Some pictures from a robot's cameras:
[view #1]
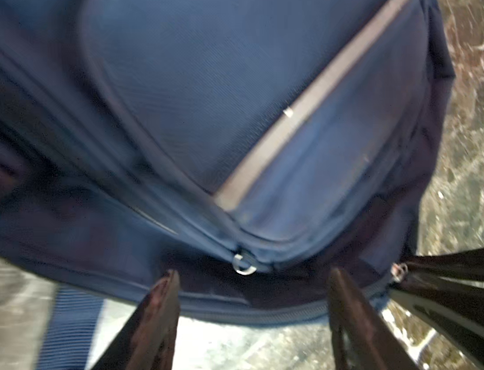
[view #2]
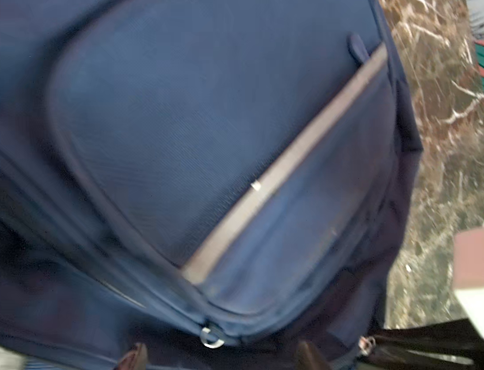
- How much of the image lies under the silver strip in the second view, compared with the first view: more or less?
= less
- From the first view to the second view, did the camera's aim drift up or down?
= up
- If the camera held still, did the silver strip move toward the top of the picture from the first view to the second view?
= no
